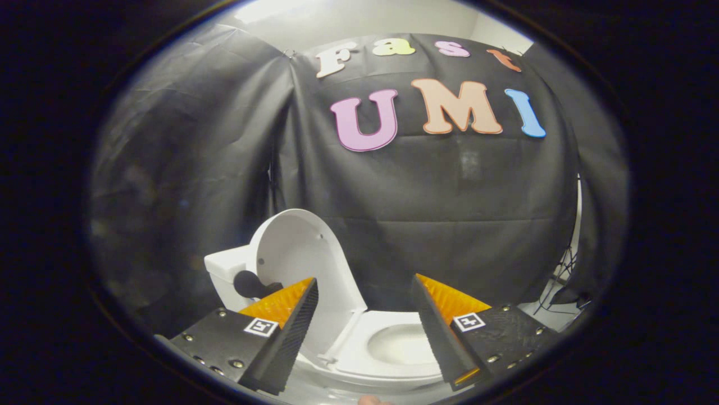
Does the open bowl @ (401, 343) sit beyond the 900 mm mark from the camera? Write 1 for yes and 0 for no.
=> 0
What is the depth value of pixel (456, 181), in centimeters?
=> Approx. 64.6 cm
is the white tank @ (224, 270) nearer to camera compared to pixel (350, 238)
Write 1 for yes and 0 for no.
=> 1
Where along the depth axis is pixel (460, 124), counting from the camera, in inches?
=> Approx. 23.6 in
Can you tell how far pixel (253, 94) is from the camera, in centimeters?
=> Approx. 56.0 cm
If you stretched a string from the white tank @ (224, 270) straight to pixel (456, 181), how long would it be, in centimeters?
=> Approx. 76.1 cm
